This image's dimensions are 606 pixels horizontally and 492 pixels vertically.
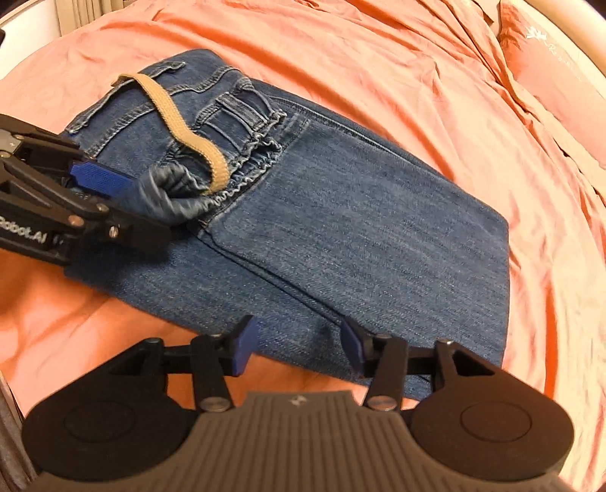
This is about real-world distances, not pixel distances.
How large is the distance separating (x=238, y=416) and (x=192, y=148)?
184 mm

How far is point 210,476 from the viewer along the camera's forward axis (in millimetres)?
35

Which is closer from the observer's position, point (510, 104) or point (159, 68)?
point (159, 68)

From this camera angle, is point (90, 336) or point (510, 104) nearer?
point (90, 336)

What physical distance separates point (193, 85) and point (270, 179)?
12.2 cm

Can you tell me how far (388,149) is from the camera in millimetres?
274

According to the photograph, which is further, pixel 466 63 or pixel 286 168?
pixel 466 63

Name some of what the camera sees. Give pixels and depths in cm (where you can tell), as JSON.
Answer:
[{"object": "orange pillow", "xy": [548, 68]}, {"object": "jeans", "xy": [341, 226], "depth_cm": 21.7}]

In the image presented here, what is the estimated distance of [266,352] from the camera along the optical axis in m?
0.164

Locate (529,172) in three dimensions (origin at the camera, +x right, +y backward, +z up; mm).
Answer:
(385, -342, 138)

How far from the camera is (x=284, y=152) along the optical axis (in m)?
0.242

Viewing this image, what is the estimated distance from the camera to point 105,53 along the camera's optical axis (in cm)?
28.2

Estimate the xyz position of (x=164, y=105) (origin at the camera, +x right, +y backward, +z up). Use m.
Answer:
(-0.110, -0.188, 0.122)

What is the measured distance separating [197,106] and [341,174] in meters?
0.142

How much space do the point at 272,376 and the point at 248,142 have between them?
0.173 metres

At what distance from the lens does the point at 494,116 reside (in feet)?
1.287

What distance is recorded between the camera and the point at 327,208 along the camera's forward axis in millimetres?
223

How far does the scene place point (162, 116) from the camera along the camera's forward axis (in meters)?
0.186
